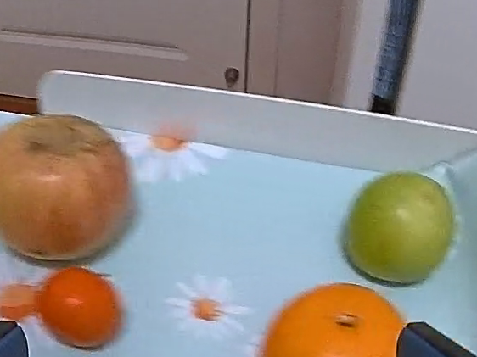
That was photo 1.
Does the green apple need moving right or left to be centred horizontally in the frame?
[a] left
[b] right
a

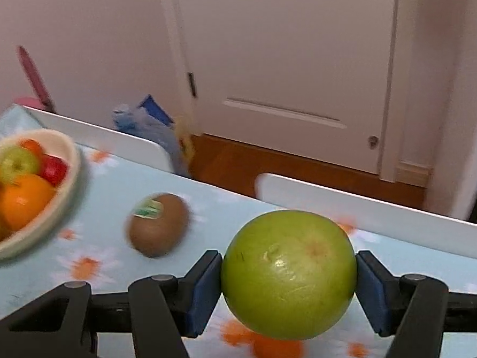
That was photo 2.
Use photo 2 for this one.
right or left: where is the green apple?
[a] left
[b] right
a

